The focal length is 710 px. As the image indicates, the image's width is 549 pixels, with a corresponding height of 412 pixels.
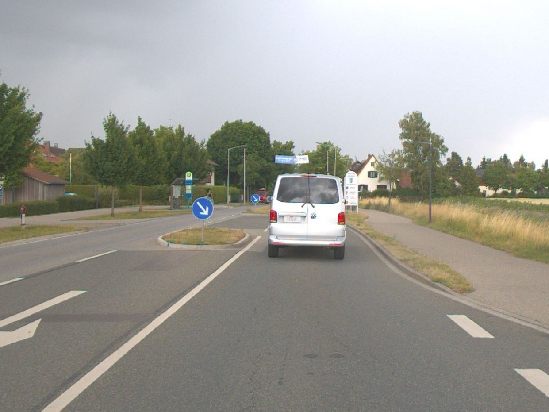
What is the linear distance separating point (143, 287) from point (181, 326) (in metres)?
3.33

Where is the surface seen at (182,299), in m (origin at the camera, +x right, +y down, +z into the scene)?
(-1.29, 1.26, 10.21)

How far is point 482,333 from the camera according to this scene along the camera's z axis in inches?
317

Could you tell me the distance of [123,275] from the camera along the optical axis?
43.5 ft

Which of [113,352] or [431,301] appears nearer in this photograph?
[113,352]

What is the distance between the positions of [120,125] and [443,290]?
39256 mm

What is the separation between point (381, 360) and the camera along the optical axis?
670cm

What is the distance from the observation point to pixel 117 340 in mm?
7413

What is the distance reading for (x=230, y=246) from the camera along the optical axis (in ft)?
64.8

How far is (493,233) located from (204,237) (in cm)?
1003

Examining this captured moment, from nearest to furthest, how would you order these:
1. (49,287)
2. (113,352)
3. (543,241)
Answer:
(113,352), (49,287), (543,241)

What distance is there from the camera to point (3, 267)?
15040 millimetres

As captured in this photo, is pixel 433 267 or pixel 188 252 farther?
pixel 188 252

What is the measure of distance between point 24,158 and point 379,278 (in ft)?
66.1

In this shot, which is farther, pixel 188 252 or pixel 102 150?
pixel 102 150

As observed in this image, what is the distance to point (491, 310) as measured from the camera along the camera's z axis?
9.69 meters

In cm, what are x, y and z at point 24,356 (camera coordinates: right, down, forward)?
(-227, 131, 674)

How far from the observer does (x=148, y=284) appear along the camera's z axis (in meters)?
11.8

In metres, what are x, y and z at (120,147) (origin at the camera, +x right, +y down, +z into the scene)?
(-9.95, -3.63, 47.24)

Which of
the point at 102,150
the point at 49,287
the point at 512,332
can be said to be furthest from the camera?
the point at 102,150

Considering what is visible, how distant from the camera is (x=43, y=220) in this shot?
4333cm

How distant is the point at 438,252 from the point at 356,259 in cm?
318

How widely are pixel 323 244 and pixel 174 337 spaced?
8932 millimetres
